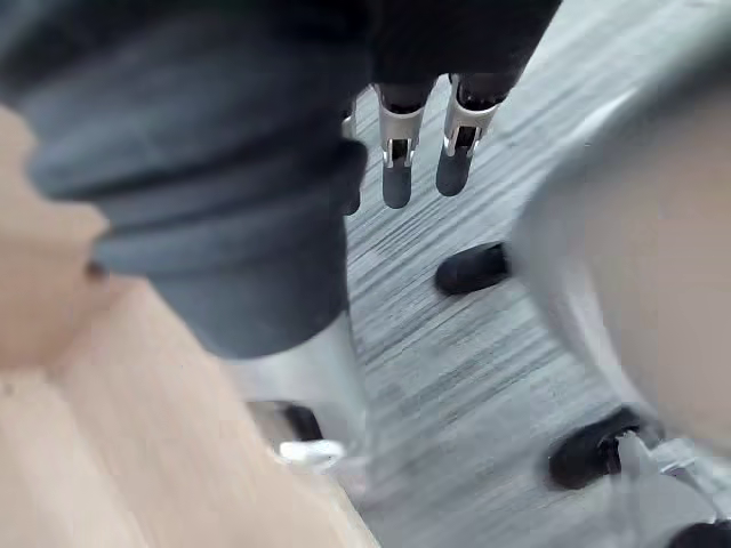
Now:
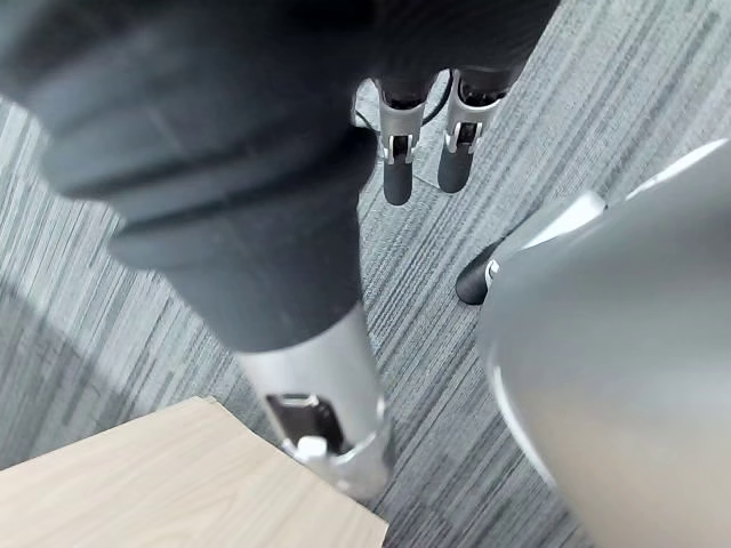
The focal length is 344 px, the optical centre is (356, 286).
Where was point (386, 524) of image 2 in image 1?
hidden
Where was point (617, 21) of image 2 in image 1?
out of view
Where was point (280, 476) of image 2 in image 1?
hidden
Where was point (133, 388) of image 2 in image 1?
hidden
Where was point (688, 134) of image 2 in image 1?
out of view
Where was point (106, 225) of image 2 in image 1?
hidden
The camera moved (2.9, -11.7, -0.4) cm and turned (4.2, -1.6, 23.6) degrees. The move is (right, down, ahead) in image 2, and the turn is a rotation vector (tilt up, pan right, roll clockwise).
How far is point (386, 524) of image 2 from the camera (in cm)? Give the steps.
In image 1: hidden, so can't triangulate
Depth by eye ≈ 60.4 cm
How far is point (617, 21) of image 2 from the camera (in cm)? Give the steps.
In image 1: out of view, so can't triangulate
Depth by eye ≈ 49.1 cm
